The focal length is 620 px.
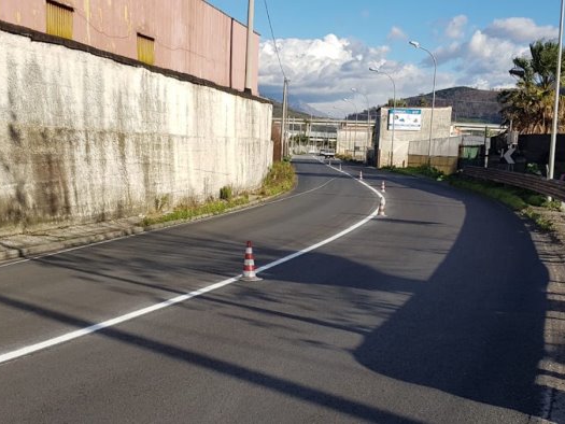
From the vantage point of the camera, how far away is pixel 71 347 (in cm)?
561

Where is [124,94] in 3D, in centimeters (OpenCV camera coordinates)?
(-387, -289, 1524)

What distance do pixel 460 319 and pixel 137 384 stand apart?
369 cm

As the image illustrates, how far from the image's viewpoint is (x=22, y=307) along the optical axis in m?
7.01

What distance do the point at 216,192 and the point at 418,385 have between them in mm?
16855

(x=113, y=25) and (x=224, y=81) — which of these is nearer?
(x=113, y=25)

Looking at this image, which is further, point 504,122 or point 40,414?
point 504,122

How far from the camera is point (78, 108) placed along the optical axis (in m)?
13.5

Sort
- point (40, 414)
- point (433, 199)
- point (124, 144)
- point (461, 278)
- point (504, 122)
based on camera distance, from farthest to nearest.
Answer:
point (504, 122), point (433, 199), point (124, 144), point (461, 278), point (40, 414)

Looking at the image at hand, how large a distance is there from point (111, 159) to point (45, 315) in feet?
28.3

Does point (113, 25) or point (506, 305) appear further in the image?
point (113, 25)

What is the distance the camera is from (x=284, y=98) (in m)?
58.6

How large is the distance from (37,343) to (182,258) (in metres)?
4.79

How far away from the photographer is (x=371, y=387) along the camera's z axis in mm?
4773

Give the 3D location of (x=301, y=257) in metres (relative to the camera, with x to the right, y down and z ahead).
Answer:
(0.33, 0.78, 10.57)

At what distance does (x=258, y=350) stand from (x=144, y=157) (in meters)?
11.5

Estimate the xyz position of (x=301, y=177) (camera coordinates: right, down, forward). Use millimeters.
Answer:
(1344, -2417, 42667)

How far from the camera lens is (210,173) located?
810 inches

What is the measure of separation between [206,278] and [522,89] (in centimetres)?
3119

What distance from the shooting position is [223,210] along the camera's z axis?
19131mm

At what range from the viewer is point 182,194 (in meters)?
18.3

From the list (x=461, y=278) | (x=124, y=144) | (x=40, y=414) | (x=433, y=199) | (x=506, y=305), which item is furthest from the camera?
(x=433, y=199)

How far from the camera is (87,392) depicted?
15.1 feet
